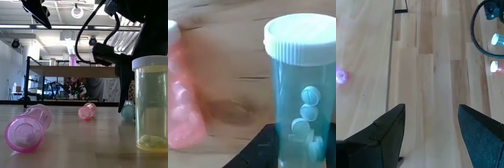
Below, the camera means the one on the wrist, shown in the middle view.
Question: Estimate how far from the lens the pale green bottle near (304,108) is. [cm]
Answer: 8.0

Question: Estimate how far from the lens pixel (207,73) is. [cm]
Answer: 12.3

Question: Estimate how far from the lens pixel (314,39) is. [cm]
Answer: 6.7

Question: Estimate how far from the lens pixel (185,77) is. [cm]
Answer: 12.7

